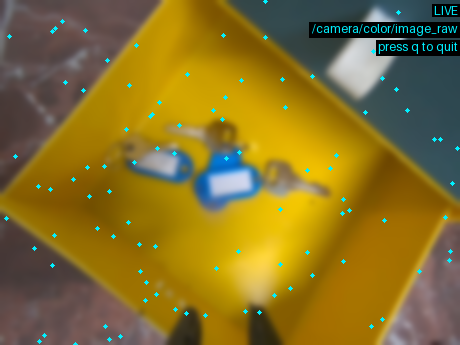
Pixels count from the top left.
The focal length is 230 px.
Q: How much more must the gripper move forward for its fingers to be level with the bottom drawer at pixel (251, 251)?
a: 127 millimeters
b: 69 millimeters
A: b: 69 millimeters
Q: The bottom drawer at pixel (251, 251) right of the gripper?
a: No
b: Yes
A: b: Yes
